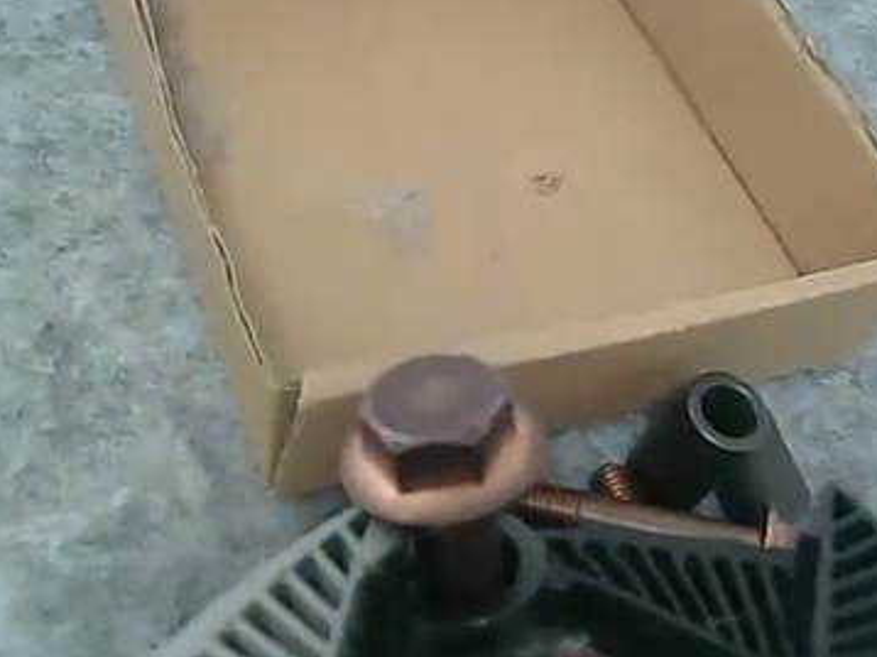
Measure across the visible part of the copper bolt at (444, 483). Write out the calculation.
True span ≈ 1.9 cm
Edge pixels: (397, 523), (531, 412)
Apparent span = √((531 − 397)² + (523 − 412)²) = 174 px
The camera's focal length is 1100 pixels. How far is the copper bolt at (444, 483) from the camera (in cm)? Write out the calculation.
Depth = focal length × true span ÷ apparent span = 1100 × 1.9 ÷ 174 = 12.0 cm
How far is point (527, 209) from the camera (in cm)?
28.5
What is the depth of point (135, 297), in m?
0.227
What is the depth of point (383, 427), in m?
0.113
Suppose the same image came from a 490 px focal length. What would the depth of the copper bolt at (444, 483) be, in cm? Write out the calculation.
Depth = focal length × true span ÷ apparent span = 490 × 1.9 ÷ 174 = 5.4 cm
